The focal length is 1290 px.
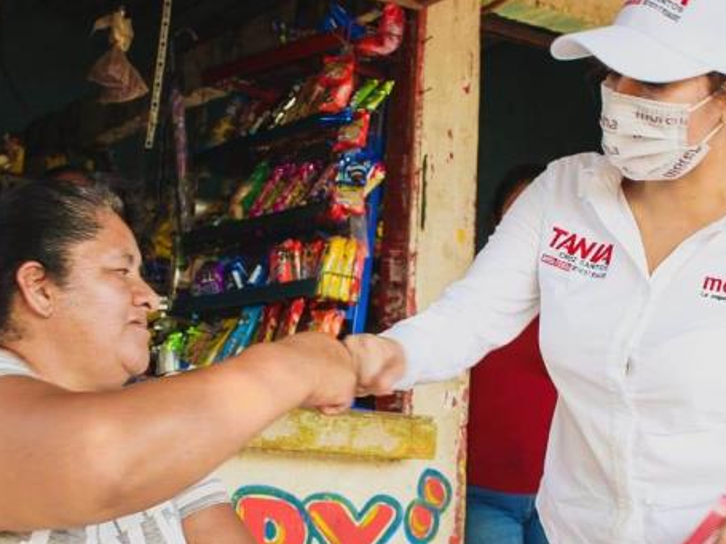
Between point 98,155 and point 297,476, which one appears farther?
point 98,155

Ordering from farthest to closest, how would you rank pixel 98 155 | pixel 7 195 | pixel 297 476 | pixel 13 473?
pixel 98 155 > pixel 297 476 > pixel 7 195 > pixel 13 473

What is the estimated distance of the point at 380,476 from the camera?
392 centimetres

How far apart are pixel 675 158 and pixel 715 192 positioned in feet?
0.31

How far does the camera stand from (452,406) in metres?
4.11

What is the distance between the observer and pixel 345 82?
398cm

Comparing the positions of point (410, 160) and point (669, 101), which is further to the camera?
point (410, 160)

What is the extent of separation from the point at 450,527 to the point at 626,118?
2.17 metres

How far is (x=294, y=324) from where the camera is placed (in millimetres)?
3956

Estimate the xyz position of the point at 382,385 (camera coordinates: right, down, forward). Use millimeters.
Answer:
(31, 183, 2084)

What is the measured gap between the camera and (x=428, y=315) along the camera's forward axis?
229 centimetres

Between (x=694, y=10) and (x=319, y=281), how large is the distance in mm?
1952

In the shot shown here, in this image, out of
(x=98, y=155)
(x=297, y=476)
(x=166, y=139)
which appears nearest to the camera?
(x=297, y=476)

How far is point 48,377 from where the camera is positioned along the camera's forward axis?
1.92 meters

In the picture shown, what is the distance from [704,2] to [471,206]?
2.22 meters

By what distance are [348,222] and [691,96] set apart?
1.94 meters

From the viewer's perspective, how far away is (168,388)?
4.73 ft

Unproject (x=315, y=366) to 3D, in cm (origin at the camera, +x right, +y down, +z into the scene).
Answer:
(-6, 12, 168)

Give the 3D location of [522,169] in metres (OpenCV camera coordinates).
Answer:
(0.52, -0.33, 4.19)

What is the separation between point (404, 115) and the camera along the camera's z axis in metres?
4.11

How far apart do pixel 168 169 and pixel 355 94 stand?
1005mm

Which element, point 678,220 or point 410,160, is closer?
point 678,220

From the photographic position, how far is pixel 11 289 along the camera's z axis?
1948mm
